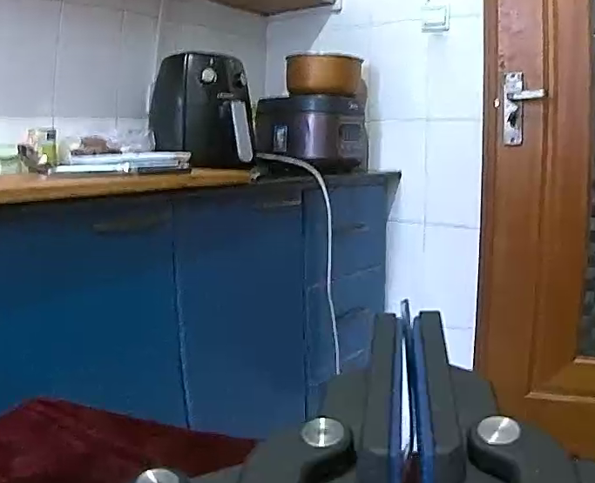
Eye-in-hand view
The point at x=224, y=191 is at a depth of 41.6 inches.
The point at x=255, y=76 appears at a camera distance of 69.5 inches.
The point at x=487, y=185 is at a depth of 50.9 inches.
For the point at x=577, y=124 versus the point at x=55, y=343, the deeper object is the point at x=577, y=124.
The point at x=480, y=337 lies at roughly 53.6 inches from the camera.
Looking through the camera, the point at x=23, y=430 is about 17.9 inches away.
